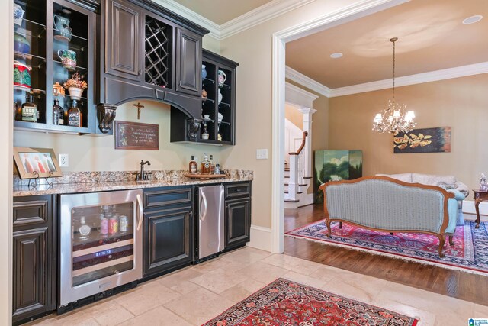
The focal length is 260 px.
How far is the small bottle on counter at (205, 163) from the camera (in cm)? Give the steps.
Edge pixels: (206, 153), (205, 174)
True span ~ 27.6 cm
Span in pixels = sqrt((206 - 205)**2 + (174 - 153)**2) = 21 px
Distance = focal length * true span / span in pixels = 260 * 27.6 / 21 = 341.7 cm
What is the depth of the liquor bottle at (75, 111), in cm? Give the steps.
Edge pixels: (74, 99), (74, 126)
True span ~ 23.3 cm
Span in pixels = 126 - 99 = 27 px
Distance = focal length * true span / span in pixels = 260 * 23.3 / 27 = 224.4 cm
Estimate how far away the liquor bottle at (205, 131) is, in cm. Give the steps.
Edge pixels: (205, 121), (205, 139)
True span ~ 23.6 cm
Span in pixels = 139 - 121 = 18 px
Distance = focal length * true span / span in pixels = 260 * 23.6 / 18 = 340.9 cm
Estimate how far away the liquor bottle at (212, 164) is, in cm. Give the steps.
Edge pixels: (211, 154), (213, 173)
True span ~ 27.7 cm
Span in pixels = sqrt((213 - 211)**2 + (173 - 154)**2) = 19 px
Distance = focal length * true span / span in pixels = 260 * 27.7 / 19 = 379.1 cm
